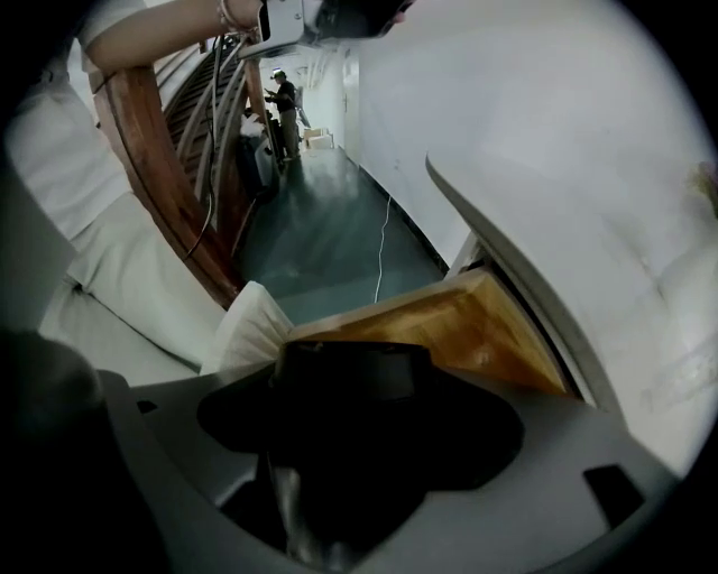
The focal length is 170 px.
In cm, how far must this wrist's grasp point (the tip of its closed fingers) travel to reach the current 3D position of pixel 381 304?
9.0

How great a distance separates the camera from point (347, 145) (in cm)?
242.2

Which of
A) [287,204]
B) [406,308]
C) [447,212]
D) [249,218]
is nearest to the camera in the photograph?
[406,308]

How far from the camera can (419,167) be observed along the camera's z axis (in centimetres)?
96.5

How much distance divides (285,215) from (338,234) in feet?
2.002

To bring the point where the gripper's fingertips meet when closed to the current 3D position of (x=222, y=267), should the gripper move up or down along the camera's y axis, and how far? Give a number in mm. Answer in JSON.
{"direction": "up", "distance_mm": 131}

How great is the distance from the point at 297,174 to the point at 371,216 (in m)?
1.607

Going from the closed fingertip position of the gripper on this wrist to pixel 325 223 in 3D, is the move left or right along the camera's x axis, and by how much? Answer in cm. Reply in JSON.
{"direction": "left", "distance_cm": 26.2}

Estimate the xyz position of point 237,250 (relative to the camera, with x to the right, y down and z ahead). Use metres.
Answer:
(-0.885, -0.244, 1.076)

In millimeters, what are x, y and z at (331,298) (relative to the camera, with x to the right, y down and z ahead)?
(-149, 84, 934)

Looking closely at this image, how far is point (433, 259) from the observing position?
109.4cm

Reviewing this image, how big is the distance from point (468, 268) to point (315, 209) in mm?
1545

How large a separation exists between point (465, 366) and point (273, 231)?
4.919ft

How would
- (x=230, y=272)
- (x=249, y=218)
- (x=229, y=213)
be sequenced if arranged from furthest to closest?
(x=249, y=218) > (x=229, y=213) > (x=230, y=272)

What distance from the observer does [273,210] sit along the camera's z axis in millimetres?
1509

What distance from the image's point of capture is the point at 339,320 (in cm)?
17.4

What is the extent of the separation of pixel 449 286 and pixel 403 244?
1.048m

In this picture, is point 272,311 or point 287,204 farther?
point 287,204

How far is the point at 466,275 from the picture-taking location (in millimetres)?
204

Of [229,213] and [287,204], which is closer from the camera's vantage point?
[229,213]

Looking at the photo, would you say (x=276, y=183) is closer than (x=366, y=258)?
No

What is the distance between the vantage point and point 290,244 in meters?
1.193

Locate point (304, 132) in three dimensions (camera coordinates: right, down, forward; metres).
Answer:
(-1.361, -3.835, 3.346)

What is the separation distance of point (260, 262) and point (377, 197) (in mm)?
1246

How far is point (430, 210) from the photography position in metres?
1.007

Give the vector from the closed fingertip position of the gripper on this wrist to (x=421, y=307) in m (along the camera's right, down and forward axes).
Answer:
(0.086, -0.023, 0.098)

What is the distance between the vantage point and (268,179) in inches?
61.14
